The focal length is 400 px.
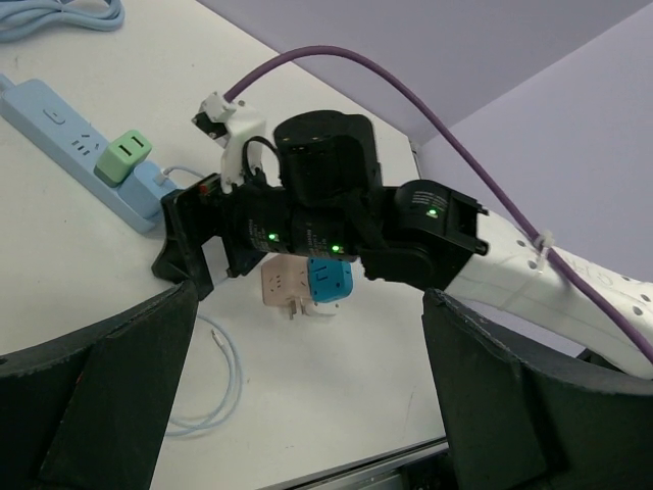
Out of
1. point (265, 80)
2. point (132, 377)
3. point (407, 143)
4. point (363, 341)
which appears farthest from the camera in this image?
point (407, 143)

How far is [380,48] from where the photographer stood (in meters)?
0.770

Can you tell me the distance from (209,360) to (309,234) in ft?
0.672

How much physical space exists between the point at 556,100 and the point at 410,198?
2.523 feet

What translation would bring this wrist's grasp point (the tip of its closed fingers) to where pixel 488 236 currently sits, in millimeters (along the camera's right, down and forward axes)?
(123, -26, 137)

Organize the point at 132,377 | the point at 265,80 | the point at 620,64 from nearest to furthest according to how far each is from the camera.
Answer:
the point at 132,377
the point at 265,80
the point at 620,64

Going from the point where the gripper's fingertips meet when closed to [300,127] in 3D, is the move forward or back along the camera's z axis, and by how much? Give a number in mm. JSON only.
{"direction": "forward", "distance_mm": 126}

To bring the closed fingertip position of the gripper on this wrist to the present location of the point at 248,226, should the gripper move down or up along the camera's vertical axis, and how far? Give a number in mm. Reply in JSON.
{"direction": "up", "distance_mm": 36}

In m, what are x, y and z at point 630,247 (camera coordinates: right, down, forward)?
(0.562, 0.000, 0.727)

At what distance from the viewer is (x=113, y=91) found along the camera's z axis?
464 millimetres

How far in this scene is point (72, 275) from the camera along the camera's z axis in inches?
14.32

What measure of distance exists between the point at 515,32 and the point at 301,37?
1.389 ft

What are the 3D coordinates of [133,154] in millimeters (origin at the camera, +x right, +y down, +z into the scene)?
(-179, -87, 370)

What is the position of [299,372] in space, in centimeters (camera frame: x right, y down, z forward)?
(-3.2, 15.8, 50.8)

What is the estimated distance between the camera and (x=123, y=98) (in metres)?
0.470

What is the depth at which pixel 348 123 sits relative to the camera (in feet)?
0.883

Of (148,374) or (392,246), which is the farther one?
(392,246)

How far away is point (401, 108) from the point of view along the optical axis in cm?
94.1

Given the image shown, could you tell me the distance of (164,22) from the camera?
1.847 ft

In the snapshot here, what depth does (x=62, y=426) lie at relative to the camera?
0.243ft

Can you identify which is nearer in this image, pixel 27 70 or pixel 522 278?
pixel 522 278

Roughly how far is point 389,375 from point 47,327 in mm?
469

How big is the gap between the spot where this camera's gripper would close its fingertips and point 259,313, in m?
0.361

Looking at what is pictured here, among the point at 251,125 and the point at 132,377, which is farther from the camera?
the point at 251,125

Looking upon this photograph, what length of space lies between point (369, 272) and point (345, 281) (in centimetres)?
15.5

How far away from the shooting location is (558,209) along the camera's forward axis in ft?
2.698

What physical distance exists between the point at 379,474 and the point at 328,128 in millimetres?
480
